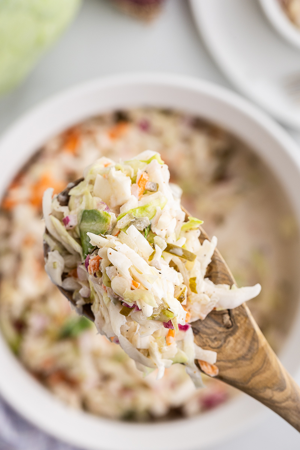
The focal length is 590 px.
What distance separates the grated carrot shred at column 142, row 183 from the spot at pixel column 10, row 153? approx. 15.1 cm
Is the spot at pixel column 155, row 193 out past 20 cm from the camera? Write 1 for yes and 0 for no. 1
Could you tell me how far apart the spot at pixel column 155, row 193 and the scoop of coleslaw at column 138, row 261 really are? approx. 3.4 cm
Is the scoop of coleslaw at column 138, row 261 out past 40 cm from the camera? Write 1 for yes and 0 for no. 0
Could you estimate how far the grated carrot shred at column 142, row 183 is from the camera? approx. 25.3 cm
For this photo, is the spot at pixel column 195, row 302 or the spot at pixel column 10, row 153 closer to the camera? the spot at pixel column 195, row 302
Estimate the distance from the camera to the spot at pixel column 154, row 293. approx. 23.0 cm
